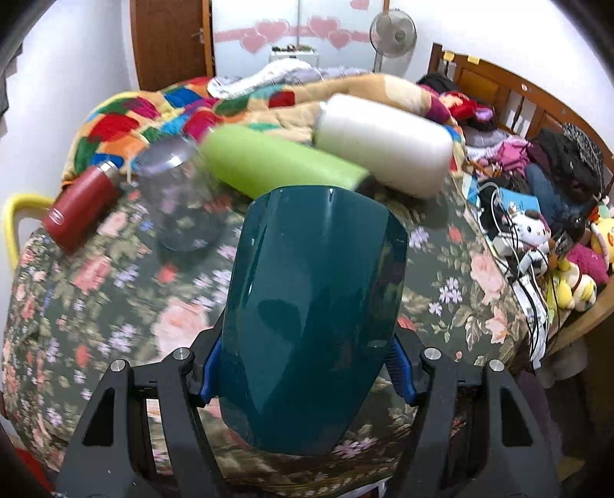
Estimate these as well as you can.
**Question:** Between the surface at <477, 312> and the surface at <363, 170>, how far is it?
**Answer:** 0.154 meters

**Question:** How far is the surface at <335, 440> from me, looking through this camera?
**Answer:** 0.065 meters

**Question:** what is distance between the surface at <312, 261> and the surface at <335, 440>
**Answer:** 0.068 meters

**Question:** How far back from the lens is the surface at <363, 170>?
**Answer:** 0.160 meters

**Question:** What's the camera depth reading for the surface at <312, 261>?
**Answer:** 0.066 meters

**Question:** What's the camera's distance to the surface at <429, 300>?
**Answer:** 0.166 meters

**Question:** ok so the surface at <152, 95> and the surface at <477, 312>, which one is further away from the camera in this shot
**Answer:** the surface at <152, 95>

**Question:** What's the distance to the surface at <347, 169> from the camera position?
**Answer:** 0.159 meters

